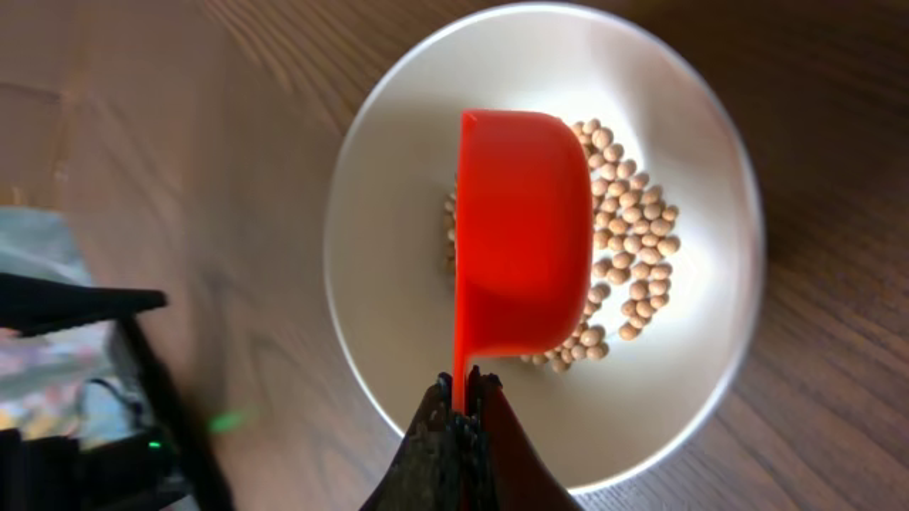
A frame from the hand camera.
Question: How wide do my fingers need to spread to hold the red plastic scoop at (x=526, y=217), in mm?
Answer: 28 millimetres.

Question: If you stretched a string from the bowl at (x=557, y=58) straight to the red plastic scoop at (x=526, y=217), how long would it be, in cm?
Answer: 9.1 centimetres.

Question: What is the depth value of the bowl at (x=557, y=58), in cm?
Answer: 15.8 centimetres.

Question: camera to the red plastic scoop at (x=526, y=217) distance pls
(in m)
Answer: 0.092 metres.

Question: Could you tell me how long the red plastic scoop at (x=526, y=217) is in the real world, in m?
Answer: 0.053 metres.

